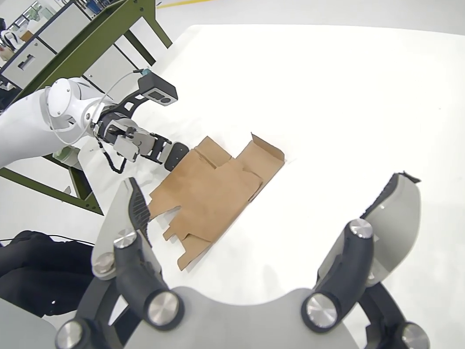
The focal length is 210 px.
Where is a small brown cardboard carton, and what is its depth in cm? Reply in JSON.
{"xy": [212, 185], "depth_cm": 33.7}
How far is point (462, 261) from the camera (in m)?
0.18
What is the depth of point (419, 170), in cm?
23.1
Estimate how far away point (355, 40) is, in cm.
36.3
